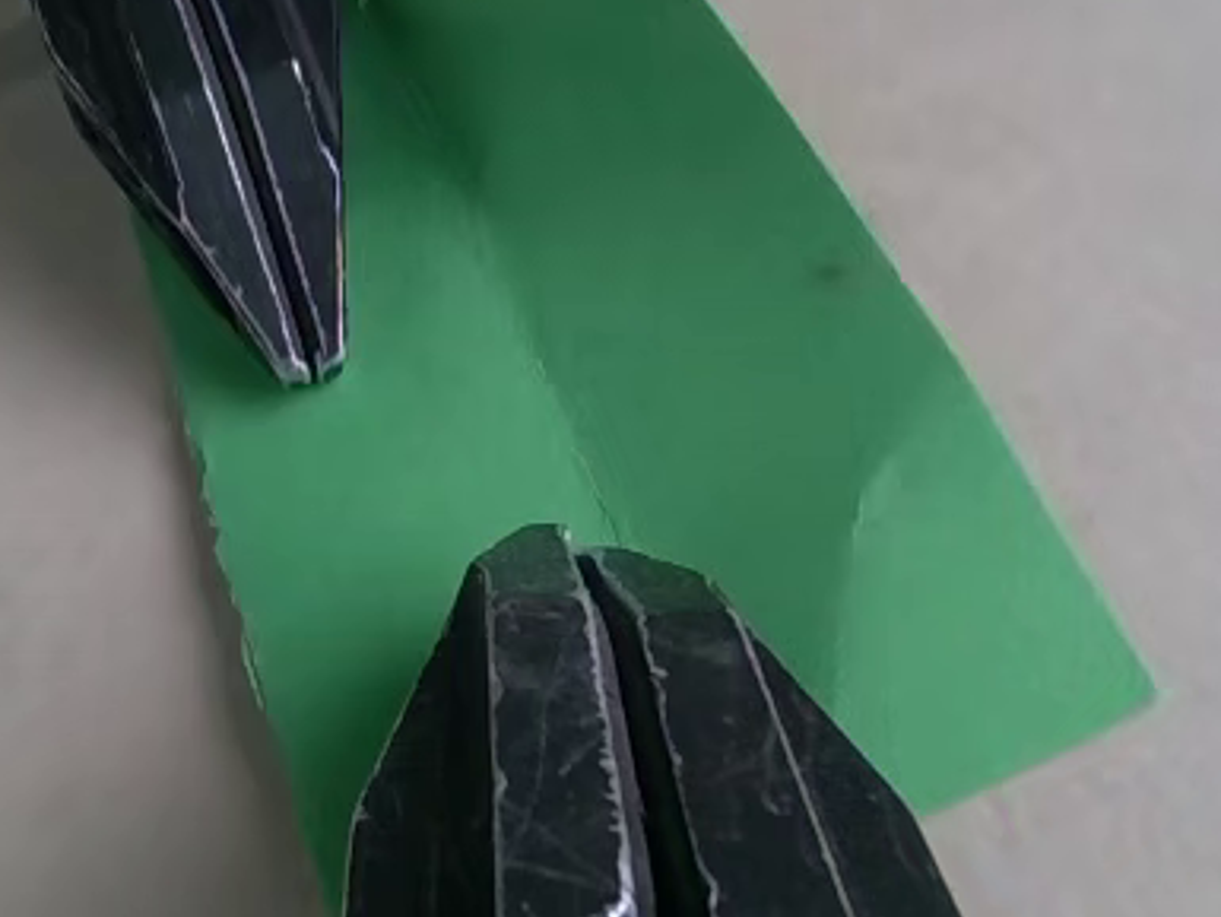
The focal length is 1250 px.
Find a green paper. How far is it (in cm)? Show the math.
Position in the image: (632, 331)
Edges: (216, 532), (911, 300)
Apparent size = √((911 - 216)² + (532 - 300)²) = 733 px
True size ≈ 7.3 cm
Depth = focal length · true size / apparent size = 1250 · 7.3 / 733 = 12.4 cm
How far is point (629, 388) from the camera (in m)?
0.12
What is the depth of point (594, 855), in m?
0.06
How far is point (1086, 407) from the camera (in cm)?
11.6
